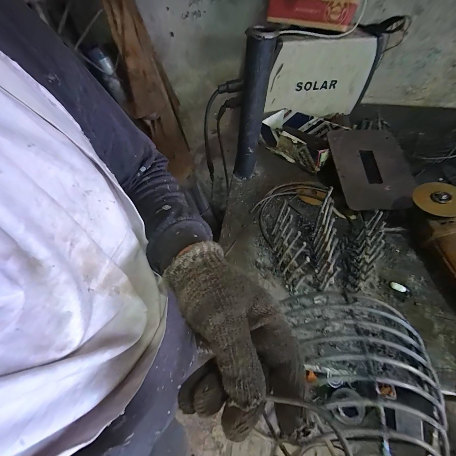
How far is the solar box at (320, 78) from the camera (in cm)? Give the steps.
Edge pixels: (270, 73), (369, 73)
Actual span ≈ 30.1 cm
Apparent span = 369 − 270 = 99 px
Focal length ≈ 220 px
Depth = focal length × actual span ÷ apparent span = 220 × 30.1 ÷ 99 = 66.9 cm
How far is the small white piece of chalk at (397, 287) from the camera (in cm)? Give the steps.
Edge pixels: (389, 283), (408, 291)
Actual span ≈ 3.8 cm
Apparent span = √((408 − 389)² + (291 − 283)²) = 21 px
Depth = focal length × actual span ÷ apparent span = 220 × 3.8 ÷ 21 = 39.8 cm
